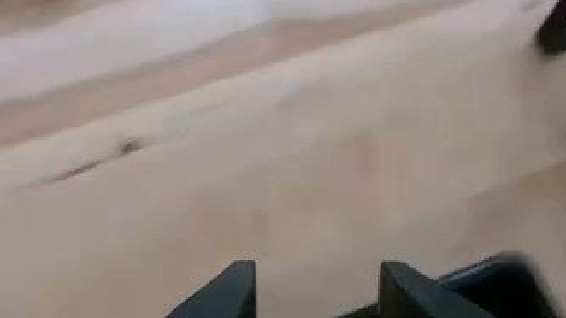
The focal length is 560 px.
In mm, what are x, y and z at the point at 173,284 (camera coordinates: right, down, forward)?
(-42, 48, 210)

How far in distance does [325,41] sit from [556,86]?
107 mm

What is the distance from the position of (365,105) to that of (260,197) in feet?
0.21

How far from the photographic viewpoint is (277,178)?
0.760 feet

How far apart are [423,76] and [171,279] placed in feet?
0.47

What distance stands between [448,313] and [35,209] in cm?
18.8

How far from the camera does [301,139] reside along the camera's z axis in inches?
9.44

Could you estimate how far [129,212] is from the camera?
222 millimetres

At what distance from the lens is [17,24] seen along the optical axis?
0.26 meters

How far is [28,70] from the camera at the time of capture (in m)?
0.25

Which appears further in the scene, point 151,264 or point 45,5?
point 45,5

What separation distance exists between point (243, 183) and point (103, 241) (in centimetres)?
6.1

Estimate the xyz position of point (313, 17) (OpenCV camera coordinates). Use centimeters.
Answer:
(1.5, -6.7, 26.9)

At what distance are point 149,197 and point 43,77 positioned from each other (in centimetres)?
7.7

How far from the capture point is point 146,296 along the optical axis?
0.680 ft

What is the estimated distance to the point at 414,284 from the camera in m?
0.09

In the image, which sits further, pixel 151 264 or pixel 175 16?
pixel 175 16

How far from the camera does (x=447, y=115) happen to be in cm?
24.8

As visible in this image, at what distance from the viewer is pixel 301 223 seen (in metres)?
0.22

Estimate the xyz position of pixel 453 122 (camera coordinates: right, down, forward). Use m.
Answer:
(0.075, -0.016, 0.246)
